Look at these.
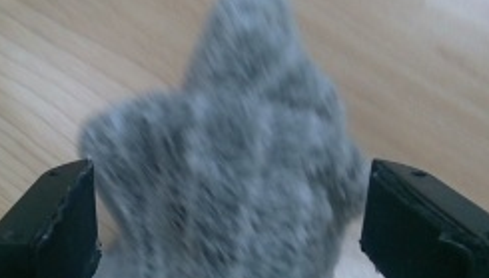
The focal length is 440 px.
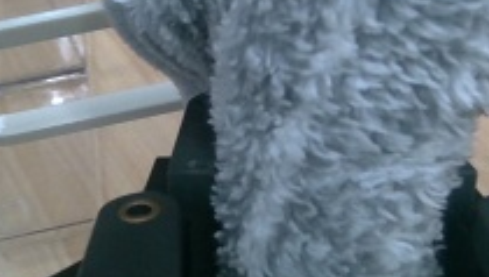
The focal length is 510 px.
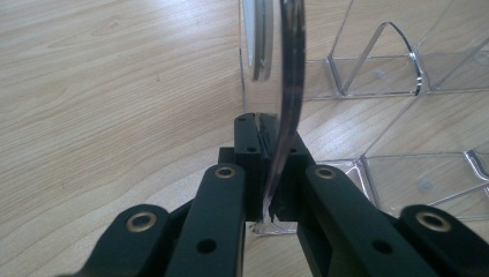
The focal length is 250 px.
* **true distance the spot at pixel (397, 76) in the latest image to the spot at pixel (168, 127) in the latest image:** 7.8 in
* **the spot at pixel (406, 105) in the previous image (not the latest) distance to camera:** 2.5 in
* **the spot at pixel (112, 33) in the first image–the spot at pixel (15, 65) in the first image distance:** 2.0 in
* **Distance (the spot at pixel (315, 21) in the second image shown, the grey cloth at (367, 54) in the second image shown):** 0.3 in
